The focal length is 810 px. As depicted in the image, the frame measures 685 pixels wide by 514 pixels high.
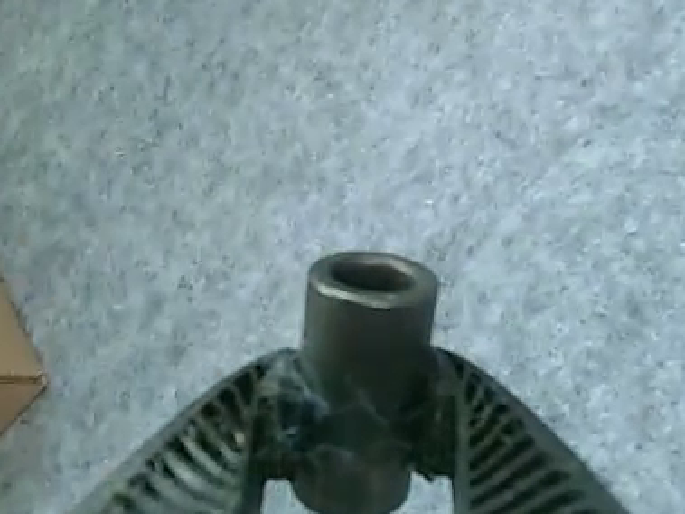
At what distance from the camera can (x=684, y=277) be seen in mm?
175

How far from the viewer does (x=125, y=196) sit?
10.45 inches

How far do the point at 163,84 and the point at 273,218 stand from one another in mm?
67

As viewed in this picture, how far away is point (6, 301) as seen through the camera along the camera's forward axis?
0.912 feet

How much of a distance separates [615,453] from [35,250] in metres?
0.197

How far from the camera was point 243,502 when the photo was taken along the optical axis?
9.4cm

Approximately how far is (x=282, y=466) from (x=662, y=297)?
0.105m

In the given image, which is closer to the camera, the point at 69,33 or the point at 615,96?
the point at 615,96

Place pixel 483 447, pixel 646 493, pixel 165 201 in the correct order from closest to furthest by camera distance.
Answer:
pixel 483 447
pixel 646 493
pixel 165 201

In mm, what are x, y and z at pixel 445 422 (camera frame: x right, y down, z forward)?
(14, 22, 110)

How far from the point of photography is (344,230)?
0.726 ft

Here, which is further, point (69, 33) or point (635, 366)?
point (69, 33)

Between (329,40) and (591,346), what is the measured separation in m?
0.116

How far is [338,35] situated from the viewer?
0.235 meters

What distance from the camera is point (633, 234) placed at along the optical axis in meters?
0.182

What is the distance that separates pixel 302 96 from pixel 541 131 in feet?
0.243

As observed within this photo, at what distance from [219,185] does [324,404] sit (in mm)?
147

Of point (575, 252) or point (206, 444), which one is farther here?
point (575, 252)

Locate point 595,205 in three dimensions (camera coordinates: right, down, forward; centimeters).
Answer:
(6.0, -1.2, 18.8)

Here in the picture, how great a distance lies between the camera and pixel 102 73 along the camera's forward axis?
0.282 meters

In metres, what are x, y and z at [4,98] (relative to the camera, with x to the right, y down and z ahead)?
(-0.122, -0.058, 0.306)

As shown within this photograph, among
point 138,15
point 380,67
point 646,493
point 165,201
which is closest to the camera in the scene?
point 646,493

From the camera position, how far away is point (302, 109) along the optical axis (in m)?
0.237
